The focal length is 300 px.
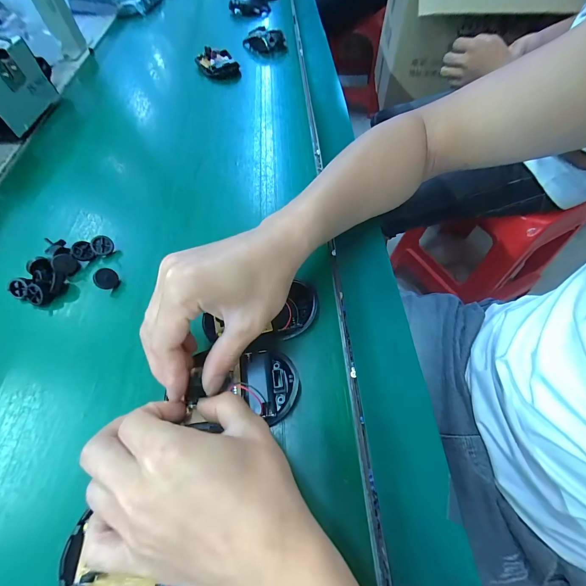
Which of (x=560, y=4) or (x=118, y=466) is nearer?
(x=118, y=466)

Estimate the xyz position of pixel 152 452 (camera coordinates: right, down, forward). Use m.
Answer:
(-0.068, 0.077, 0.142)

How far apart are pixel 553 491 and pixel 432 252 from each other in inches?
45.52

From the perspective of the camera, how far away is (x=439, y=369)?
1.380ft

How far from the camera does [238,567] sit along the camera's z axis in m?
0.128

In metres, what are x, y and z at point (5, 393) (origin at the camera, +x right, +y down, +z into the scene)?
(-0.230, 0.081, 0.237)

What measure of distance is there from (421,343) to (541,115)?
303mm

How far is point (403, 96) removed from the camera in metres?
0.952

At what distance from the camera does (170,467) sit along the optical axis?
0.138 metres

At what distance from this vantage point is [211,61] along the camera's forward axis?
522mm

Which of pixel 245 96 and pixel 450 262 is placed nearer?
pixel 245 96

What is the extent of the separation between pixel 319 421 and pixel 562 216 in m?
0.843

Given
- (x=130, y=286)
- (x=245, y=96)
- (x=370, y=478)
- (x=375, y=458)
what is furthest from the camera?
(x=245, y=96)

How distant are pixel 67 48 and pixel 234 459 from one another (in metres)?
0.810

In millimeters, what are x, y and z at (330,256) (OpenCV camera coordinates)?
(38, -36, 303)

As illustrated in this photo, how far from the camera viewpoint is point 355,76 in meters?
2.109

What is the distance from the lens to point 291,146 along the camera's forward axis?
0.396 metres

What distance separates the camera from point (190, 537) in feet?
0.433

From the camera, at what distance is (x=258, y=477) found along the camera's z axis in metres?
0.147

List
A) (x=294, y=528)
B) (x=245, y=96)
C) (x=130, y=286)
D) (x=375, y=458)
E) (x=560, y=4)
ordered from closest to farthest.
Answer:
(x=294, y=528) < (x=375, y=458) < (x=130, y=286) < (x=245, y=96) < (x=560, y=4)

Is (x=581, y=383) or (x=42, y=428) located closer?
(x=42, y=428)

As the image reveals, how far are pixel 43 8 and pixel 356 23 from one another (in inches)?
56.38

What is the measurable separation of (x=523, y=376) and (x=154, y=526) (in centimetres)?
36.1
